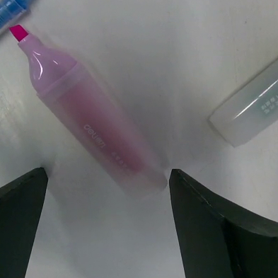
<question>How far forward along the gripper's pointing direction does the uncapped pink marker near (92, 131) sit relative to the gripper's fingertips (meters)? Format: JSON</question>
<answer>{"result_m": 0.007}</answer>
<question>How far across, left or right, is the uncapped pink marker near (92, 131) from the jaws (meters)? Format: JSON Positive means right.</question>
<answer>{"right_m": -0.006}</answer>
